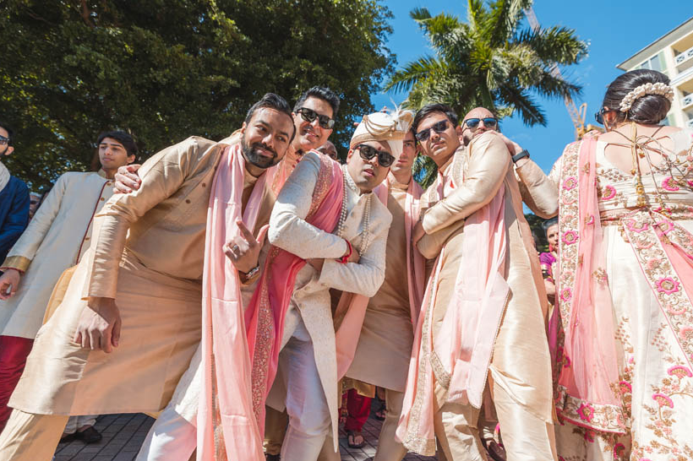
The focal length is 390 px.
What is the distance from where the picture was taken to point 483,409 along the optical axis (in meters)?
2.69

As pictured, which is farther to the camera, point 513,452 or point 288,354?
point 288,354

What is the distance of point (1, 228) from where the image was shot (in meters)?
3.47

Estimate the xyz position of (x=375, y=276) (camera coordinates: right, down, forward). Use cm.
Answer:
(18, 29, 248)

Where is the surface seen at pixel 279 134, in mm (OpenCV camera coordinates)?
(-402, -571, 2339)

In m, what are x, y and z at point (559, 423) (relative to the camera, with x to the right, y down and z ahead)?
(1.15, 1.04, 2.13)

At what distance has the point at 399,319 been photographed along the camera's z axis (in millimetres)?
2916

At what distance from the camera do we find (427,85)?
47.9 feet

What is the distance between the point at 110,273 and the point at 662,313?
8.80ft

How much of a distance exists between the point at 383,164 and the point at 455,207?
23.2 inches

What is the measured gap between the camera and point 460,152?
2.85 meters

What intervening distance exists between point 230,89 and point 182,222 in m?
8.04

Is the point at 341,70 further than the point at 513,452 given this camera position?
Yes

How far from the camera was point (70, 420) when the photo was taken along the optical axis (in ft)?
11.1

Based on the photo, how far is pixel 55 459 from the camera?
303cm

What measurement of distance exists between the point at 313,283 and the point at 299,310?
0.19 m

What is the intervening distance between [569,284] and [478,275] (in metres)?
0.49

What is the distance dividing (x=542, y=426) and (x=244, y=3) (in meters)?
9.66

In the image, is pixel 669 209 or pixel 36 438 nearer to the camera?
pixel 36 438

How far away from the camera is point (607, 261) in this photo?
2185mm

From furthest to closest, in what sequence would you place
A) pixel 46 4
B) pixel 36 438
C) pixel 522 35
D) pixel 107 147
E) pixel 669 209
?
pixel 522 35 > pixel 46 4 > pixel 107 147 > pixel 669 209 > pixel 36 438

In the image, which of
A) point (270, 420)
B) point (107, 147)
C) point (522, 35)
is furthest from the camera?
point (522, 35)

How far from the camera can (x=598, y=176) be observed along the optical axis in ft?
7.62
